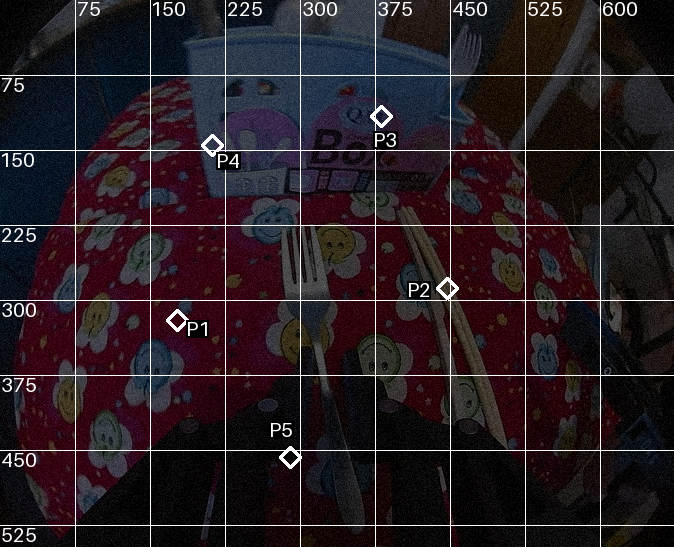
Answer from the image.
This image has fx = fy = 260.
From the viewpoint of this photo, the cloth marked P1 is 0.12 m away.
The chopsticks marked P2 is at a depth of 0.15 m.
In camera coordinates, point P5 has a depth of 0.06 m.
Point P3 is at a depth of 0.13 m.
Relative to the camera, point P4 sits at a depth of 0.13 m.
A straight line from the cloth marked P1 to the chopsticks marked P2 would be 0.16 m long.
